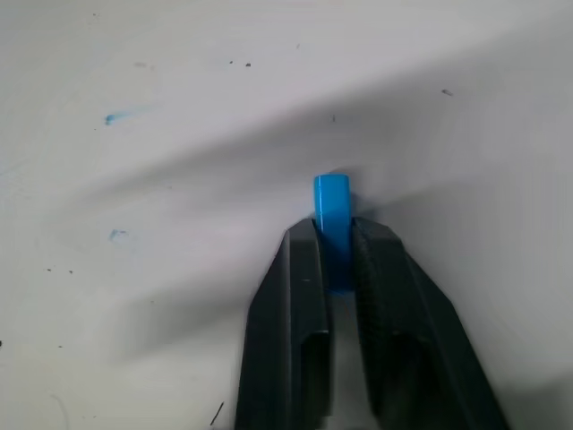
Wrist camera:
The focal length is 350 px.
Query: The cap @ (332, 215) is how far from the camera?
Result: 0.094 m.
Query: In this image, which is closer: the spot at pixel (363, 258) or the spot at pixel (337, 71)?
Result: The spot at pixel (363, 258).
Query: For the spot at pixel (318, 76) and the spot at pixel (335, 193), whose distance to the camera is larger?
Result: The spot at pixel (318, 76).
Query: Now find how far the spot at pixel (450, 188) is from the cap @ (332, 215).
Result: 0.041 m.
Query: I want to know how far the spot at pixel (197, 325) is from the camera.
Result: 0.102 m.
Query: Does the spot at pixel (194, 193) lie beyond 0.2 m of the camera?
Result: No.
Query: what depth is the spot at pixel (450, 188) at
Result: 0.107 m.
